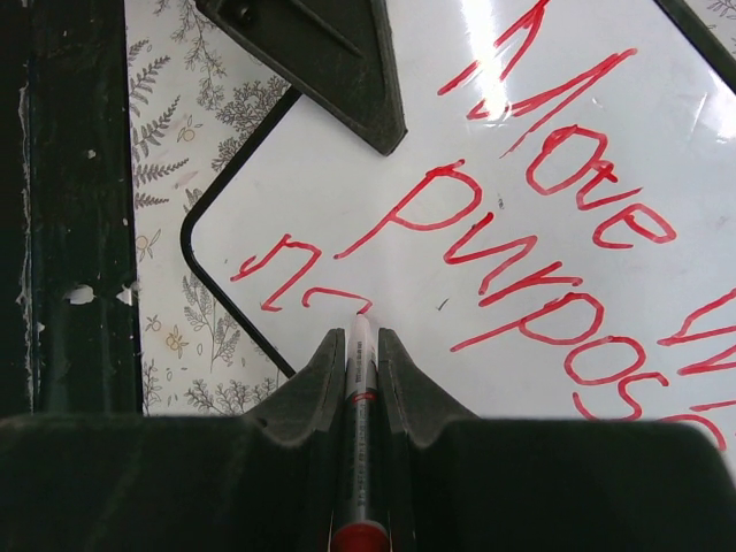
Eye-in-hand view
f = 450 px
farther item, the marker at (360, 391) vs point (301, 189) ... point (301, 189)
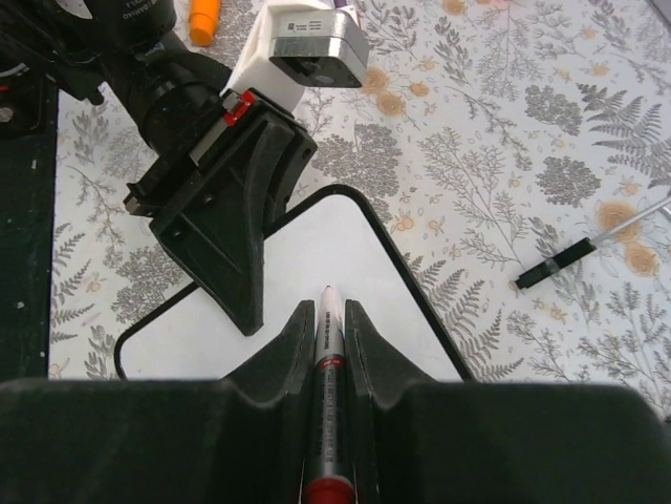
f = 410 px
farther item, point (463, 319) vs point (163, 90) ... point (463, 319)
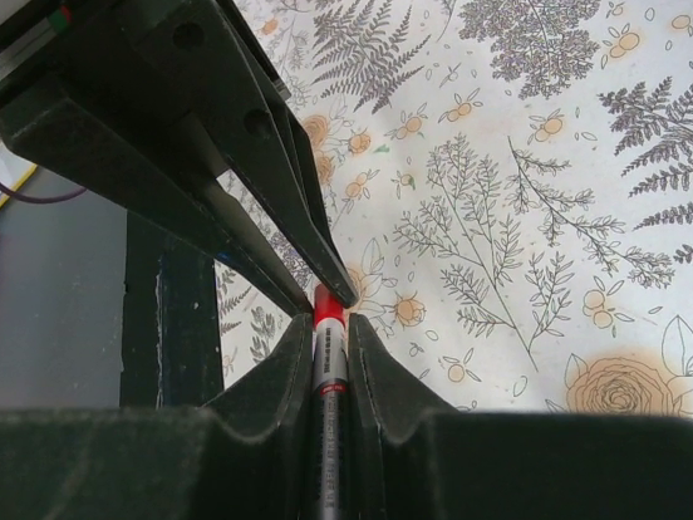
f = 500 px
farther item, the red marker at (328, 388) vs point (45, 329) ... point (45, 329)
